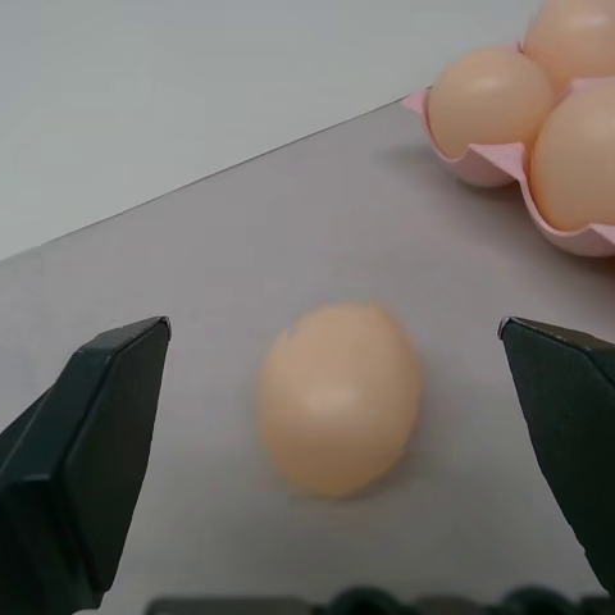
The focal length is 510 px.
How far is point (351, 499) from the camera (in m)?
0.13
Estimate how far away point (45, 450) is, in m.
0.06
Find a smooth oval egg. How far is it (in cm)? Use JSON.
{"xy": [490, 96], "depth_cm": 15.9}
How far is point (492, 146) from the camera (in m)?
0.16
